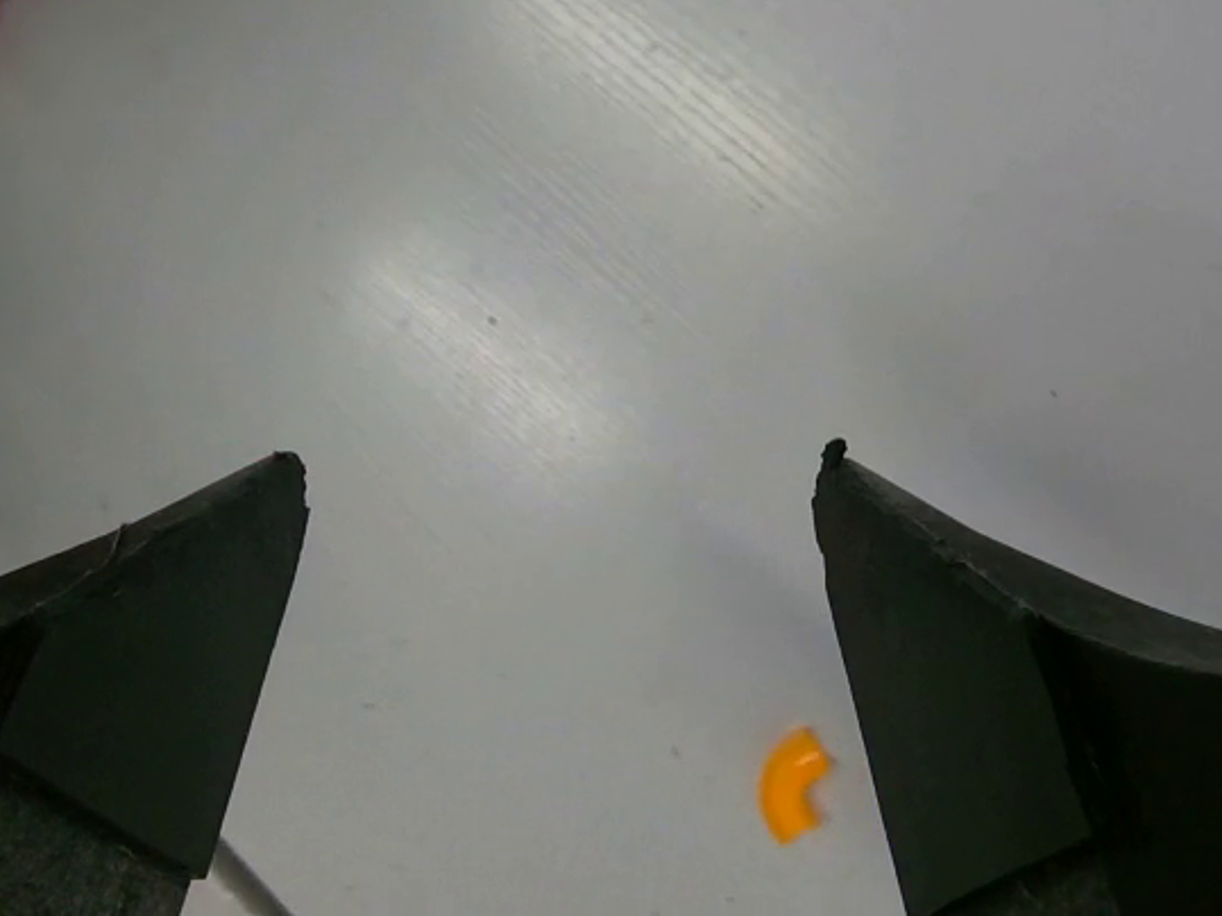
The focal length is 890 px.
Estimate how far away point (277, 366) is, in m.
0.393
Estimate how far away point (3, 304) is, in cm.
44.1
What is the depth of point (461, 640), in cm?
37.3
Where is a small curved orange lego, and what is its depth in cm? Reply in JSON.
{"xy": [796, 783], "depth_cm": 32.9}
